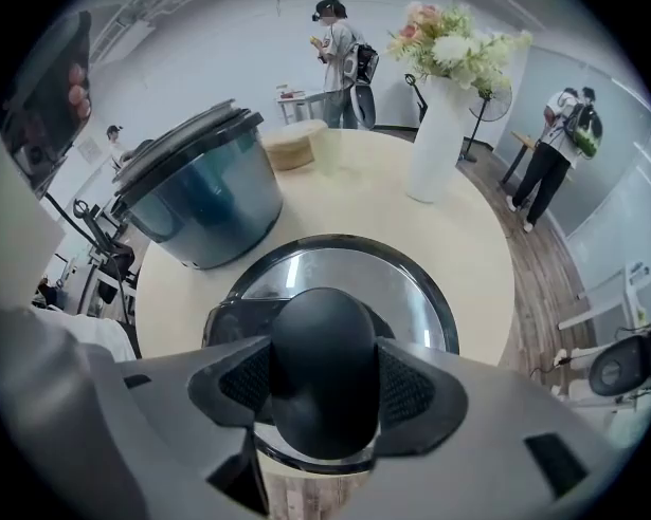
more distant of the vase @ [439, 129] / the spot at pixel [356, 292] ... the vase @ [439, 129]
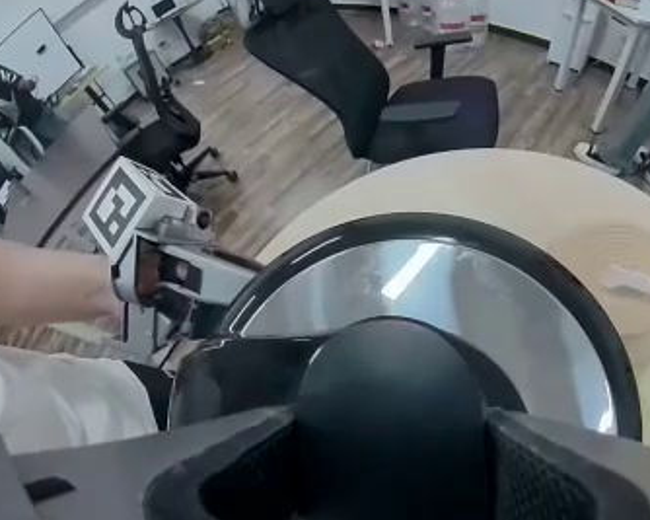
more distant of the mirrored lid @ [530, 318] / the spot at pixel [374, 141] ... the spot at pixel [374, 141]
